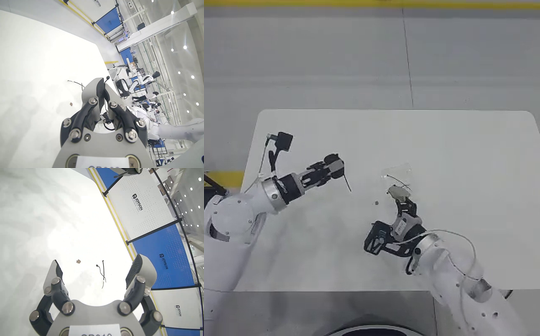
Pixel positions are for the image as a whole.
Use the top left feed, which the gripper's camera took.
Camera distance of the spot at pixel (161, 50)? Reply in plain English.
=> Around 436 cm.
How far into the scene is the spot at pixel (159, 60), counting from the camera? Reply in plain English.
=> I'd say 476 cm.
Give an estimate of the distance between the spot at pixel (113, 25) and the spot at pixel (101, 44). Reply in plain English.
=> 120 cm
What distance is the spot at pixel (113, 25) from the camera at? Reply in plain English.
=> The camera is 342 cm from the spot at pixel (113, 25).
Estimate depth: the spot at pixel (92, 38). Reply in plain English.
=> I'd estimate 258 cm.
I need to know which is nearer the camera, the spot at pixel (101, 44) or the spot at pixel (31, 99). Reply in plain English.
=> The closer one is the spot at pixel (31, 99).
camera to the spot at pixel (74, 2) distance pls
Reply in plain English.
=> It's roughly 177 cm from the lens.
